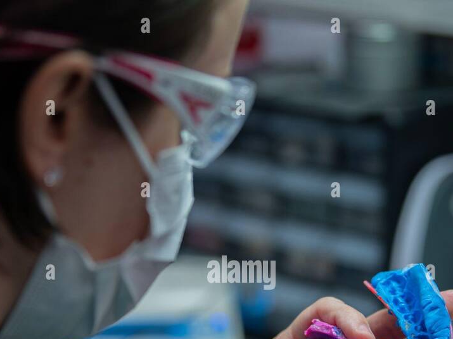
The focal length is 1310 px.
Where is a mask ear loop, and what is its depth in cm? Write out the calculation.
Position in the image: (125, 123)
Edge pixels: (97, 74), (155, 175)
Span in the image = √((155 − 97)² + (175 − 74)²) = 116 px
Physical span ≈ 5.4 cm
Distance = focal length × physical span / span in the image = 1310 × 5.4 / 116 = 61.0 cm
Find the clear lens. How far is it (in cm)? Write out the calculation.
Position in the image: (223, 123)
Edge pixels: (195, 166), (250, 81)
Span in the image = √((250 − 195)² + (166 − 81)²) = 101 px
Physical span ≈ 5.1 cm
Distance = focal length × physical span / span in the image = 1310 × 5.1 / 101 = 66.1 cm
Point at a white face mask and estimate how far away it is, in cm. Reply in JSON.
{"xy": [107, 279], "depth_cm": 66.6}
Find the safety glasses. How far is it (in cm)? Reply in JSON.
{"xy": [141, 71], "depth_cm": 58.6}
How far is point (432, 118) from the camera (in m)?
1.165
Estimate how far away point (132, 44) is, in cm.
58.6
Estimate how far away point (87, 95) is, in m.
0.588
